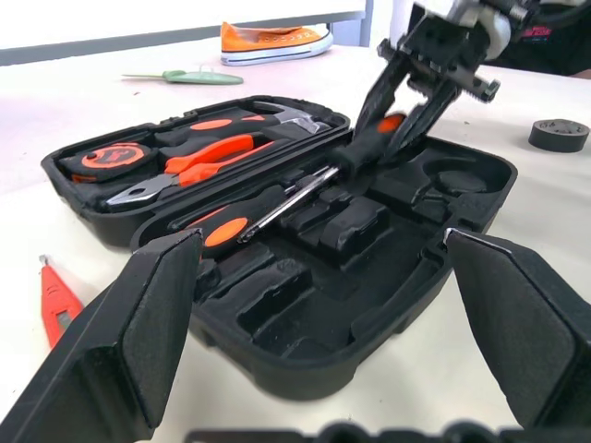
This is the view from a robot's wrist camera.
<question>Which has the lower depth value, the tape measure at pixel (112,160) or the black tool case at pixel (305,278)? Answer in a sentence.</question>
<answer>Depth-wise, of the tape measure at pixel (112,160) and the black tool case at pixel (305,278), the nearer is the black tool case.</answer>
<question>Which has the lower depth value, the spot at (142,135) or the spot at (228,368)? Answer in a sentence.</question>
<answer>Depth-wise, of the spot at (142,135) and the spot at (228,368), the nearer is the spot at (228,368).</answer>
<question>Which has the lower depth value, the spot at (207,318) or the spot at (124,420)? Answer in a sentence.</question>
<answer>Depth-wise, of the spot at (207,318) and the spot at (124,420), the nearer is the spot at (124,420).</answer>
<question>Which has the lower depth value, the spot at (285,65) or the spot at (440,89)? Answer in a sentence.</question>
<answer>Depth-wise, of the spot at (285,65) and the spot at (440,89), the nearer is the spot at (440,89).</answer>
